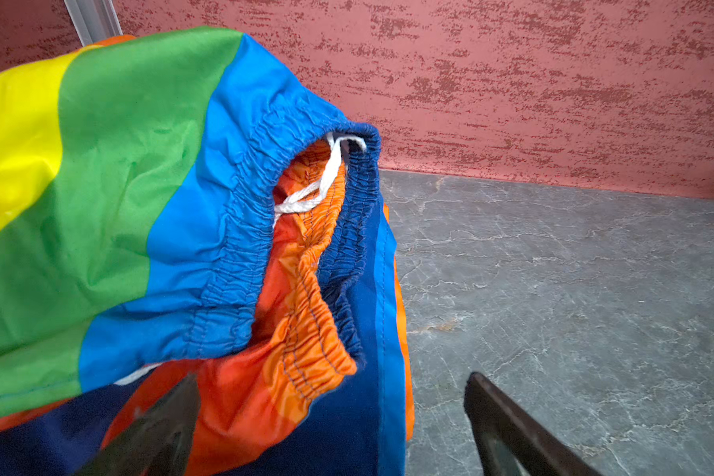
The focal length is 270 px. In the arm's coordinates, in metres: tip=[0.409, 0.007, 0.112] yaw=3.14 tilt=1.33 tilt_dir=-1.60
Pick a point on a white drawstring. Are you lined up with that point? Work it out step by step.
White drawstring: pixel (293, 205)
Spot straight below the gripper: (326, 404)
Offset right in the picture ≈ -0.021 m
Offset up in the picture ≈ 0.087 m
Picture right, in the arm's axes = (cos(yaw), sin(yaw)) = (cos(3.14), sin(3.14)) = (-1.000, 0.002)
Picture up, in the arm's axes = (-sin(yaw), cos(yaw)) = (-0.002, -1.000)
Move = offset right × picture right + offset up × picture up = -0.021 × (-1.000, 0.002) + 0.087 × (-0.002, -1.000) = (0.021, -0.087) m
Goal = tip + move = (0.409, 0.007) + (0.021, -0.087) = (0.430, -0.080) m
Length of the move = √(0.021² + (-0.087)²) = 0.089 m
Lined up (within 0.02 m)? 0.089 ≥ 0.02, so no
